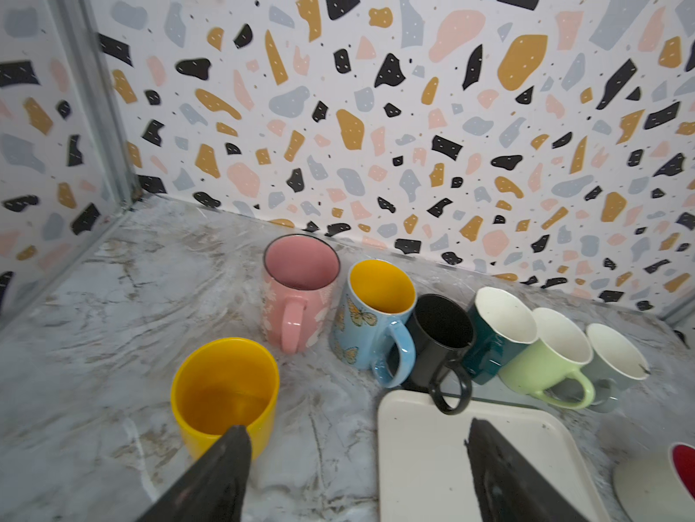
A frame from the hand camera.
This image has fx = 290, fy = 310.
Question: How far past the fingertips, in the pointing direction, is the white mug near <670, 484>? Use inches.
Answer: Approx. 4.9 inches

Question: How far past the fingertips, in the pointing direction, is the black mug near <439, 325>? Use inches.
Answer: Approx. 10.4 inches

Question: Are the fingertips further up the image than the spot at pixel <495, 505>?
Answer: Yes

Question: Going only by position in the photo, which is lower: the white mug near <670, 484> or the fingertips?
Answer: The white mug near <670, 484>

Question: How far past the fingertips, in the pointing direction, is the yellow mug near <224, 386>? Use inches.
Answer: Approx. 6.1 inches

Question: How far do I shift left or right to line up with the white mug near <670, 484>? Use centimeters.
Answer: Right 34.5 centimeters

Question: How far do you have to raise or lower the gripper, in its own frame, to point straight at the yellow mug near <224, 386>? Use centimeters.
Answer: Down 13.6 centimeters

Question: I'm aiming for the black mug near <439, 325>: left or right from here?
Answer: Right

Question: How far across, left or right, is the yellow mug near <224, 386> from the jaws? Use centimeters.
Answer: Left 13.2 centimeters

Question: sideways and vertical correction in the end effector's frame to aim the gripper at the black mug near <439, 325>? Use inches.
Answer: Right 4.4 inches, down 5.8 inches

